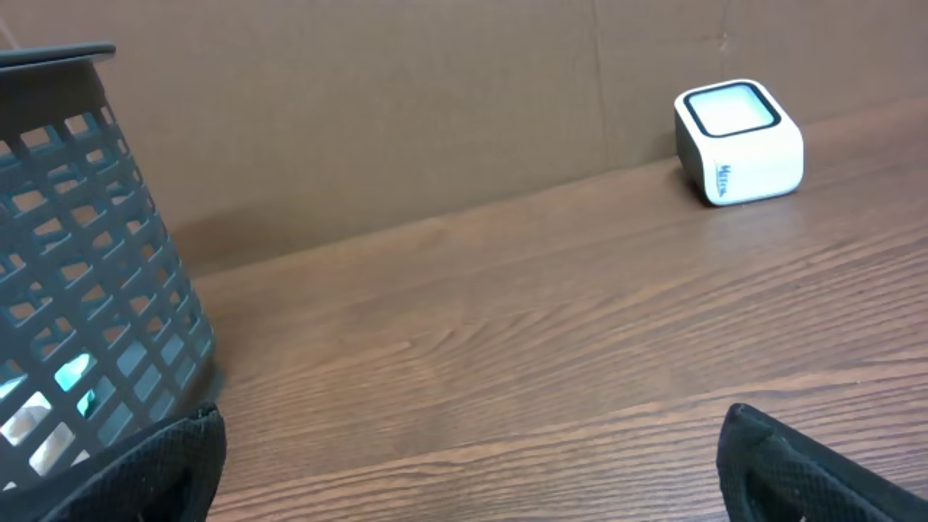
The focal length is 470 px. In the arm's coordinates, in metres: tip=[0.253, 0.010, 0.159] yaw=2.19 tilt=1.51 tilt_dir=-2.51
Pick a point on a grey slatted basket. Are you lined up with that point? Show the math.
Grey slatted basket: pixel (87, 276)
Going straight down, the gripper lands: below the image
Offset right in the image ≈ -0.240 m
Offset up in the image ≈ 0.175 m
Image right, in the arm's axes = (cos(yaw), sin(yaw)) = (cos(2.19), sin(2.19)) = (-0.580, 0.814)
Image up, in the arm's axes = (-sin(yaw), cos(yaw)) = (-0.814, -0.580)
Move = offset right × image right + offset up × image up = -0.240 × (-0.580, 0.814) + 0.175 × (-0.814, -0.580) = (-0.003, -0.297) m
Target = tip + move = (0.253, 0.010) + (-0.003, -0.297) = (0.250, -0.287) m
Distance to move = √((-0.003)² + (-0.297)²) = 0.297 m
Lined up (within 0.02 m)? 0.297 ≥ 0.02, so no
